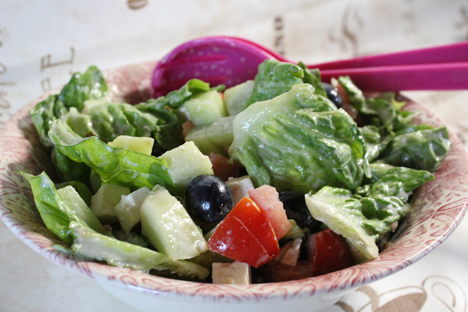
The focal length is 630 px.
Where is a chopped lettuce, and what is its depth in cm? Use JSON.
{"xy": [97, 241], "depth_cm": 23.2}
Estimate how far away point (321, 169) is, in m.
0.273
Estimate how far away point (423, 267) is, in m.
0.307
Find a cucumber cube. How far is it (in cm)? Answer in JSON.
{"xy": [170, 226], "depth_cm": 24.5}
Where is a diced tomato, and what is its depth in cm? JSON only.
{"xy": [245, 235], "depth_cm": 24.7}
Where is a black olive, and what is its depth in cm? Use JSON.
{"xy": [208, 198], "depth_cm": 25.7}
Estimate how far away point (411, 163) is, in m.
0.319
